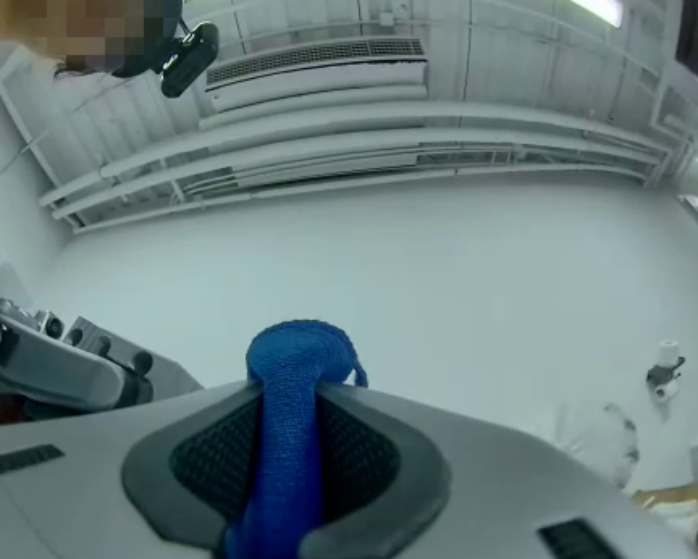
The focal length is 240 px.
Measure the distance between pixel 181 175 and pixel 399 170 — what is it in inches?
58.49

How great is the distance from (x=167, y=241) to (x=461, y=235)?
1.841 metres

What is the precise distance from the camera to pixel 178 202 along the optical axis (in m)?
1.452

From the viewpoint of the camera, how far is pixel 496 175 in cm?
170.9

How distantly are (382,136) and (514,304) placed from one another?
1.121 metres

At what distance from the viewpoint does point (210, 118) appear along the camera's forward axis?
112.4 centimetres

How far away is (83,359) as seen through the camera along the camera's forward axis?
74mm

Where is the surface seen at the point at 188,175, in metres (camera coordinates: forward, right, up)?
(1.274, -1.023, 0.685)

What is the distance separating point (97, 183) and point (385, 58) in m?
2.312

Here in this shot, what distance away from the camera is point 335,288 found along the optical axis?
1112 millimetres

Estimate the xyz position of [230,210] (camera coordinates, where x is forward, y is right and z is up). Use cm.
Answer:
(150.8, -81.1, 47.9)

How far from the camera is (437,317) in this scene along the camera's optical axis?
1.019m

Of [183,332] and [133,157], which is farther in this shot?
[133,157]

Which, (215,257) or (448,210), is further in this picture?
(448,210)

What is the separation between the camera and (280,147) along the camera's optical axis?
129.2cm

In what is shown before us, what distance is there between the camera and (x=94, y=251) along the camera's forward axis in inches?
51.42

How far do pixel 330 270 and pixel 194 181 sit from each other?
1208 millimetres

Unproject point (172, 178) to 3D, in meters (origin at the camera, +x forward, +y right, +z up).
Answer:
(1.263, -1.153, 0.677)

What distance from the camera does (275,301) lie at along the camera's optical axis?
42.15 inches

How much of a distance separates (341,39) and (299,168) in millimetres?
836
